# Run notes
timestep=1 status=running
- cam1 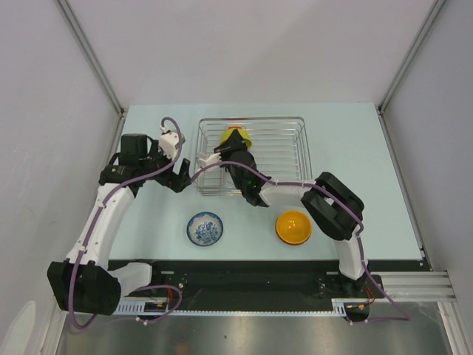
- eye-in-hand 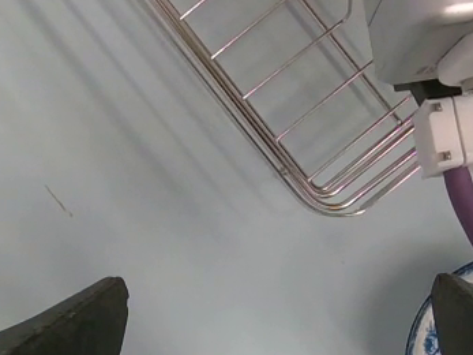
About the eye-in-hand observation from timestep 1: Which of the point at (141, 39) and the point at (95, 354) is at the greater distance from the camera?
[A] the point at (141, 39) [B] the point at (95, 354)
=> A
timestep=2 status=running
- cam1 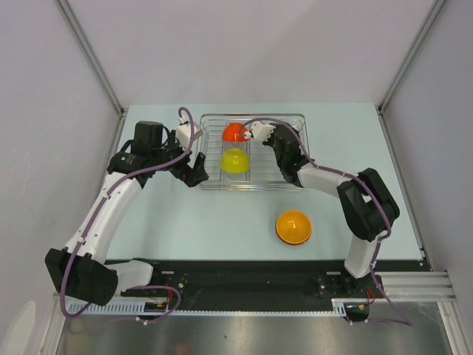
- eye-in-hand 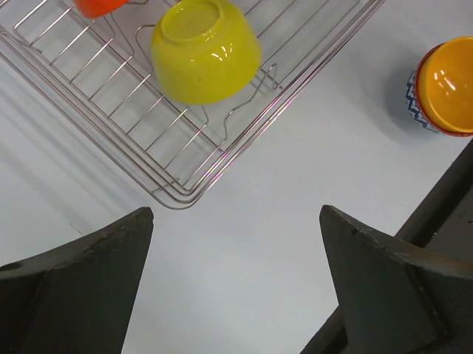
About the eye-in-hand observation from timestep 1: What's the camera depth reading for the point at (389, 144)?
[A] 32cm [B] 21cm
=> A
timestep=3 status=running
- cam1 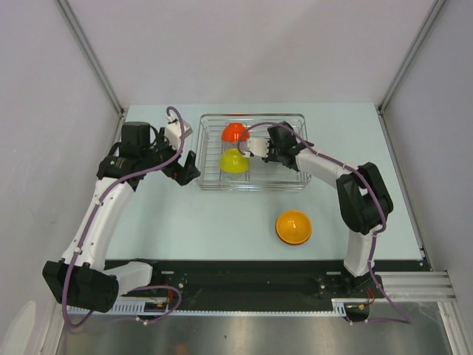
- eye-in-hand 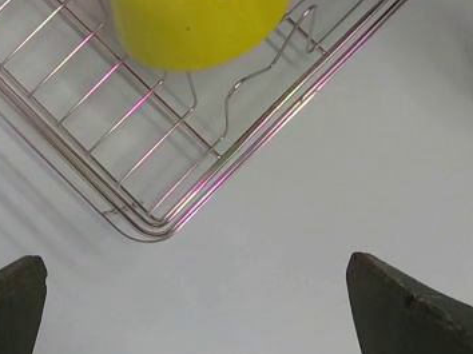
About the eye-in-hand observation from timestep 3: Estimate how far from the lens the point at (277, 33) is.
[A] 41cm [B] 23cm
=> A
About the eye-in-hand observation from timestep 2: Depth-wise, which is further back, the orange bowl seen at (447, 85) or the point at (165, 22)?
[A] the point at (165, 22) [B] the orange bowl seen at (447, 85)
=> B
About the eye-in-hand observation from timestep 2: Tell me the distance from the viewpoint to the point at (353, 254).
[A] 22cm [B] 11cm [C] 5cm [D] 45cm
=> B
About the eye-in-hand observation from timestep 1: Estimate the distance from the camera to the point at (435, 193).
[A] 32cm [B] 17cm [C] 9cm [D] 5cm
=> A
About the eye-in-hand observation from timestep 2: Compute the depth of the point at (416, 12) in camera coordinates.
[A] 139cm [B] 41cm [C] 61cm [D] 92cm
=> B
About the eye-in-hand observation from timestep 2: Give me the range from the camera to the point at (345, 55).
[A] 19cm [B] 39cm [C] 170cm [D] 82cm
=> B
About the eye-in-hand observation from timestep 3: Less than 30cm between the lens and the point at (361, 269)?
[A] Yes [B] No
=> A
